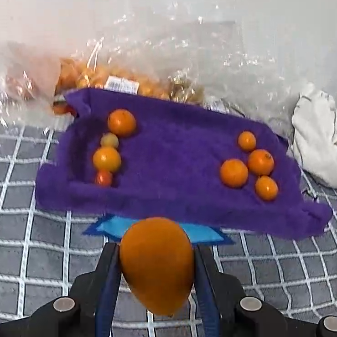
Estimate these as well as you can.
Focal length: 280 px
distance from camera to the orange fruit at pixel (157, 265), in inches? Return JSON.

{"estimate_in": 4.1}

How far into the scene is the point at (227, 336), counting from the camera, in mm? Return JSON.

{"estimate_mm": 68}

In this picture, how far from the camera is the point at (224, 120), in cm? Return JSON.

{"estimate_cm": 47.4}

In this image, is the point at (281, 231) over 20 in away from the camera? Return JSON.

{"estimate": false}

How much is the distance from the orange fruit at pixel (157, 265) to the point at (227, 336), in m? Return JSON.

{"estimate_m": 0.042}

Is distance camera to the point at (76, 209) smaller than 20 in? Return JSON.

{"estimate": true}

